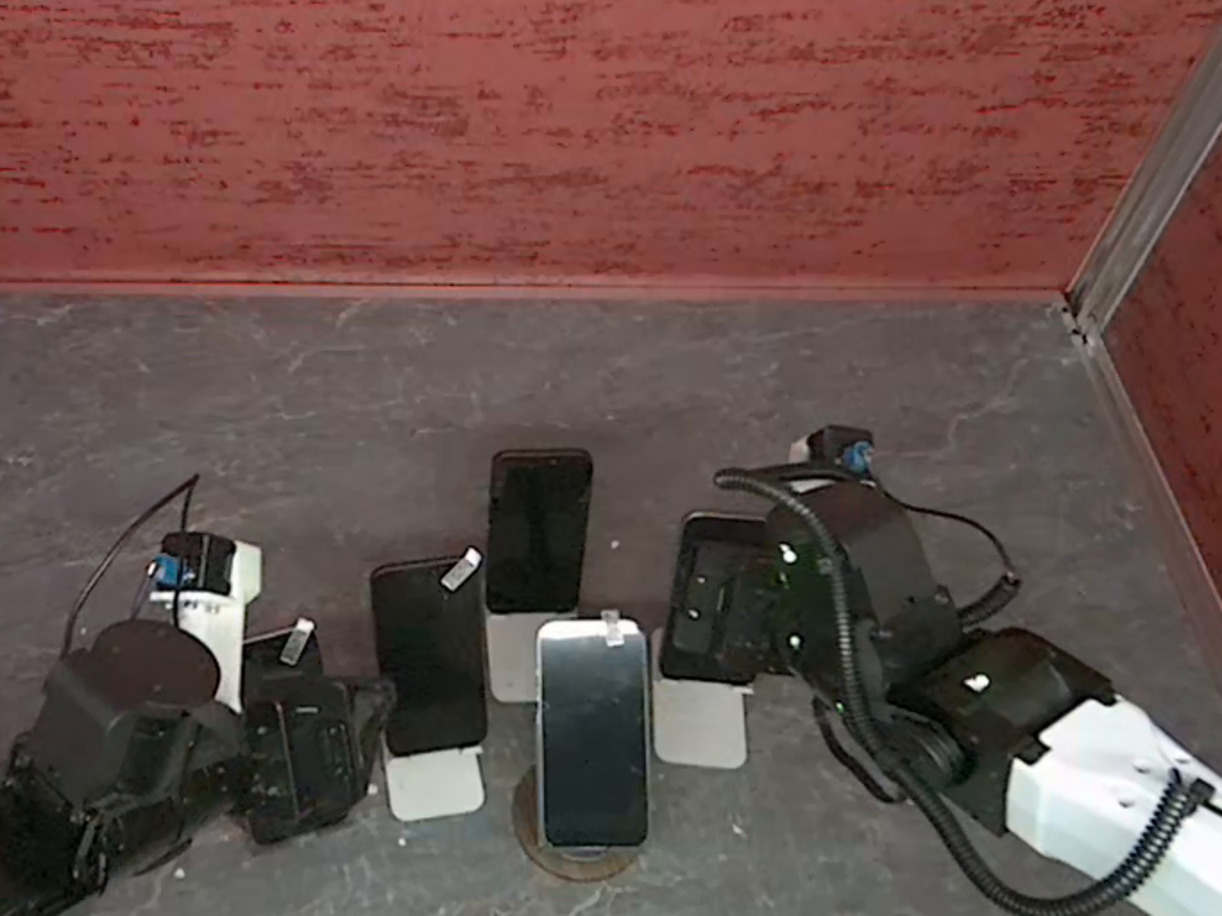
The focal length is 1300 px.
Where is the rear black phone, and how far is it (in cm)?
(537, 496), 107.3 cm
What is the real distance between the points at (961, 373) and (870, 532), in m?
0.637
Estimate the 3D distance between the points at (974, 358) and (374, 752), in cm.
76.9
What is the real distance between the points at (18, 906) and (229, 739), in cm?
15.6
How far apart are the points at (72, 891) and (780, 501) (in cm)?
36.1
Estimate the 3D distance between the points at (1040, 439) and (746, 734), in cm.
41.7
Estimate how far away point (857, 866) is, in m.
0.893
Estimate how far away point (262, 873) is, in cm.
88.9
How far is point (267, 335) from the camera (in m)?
1.206
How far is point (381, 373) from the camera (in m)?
1.182
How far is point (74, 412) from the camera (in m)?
1.145
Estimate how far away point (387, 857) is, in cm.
89.4
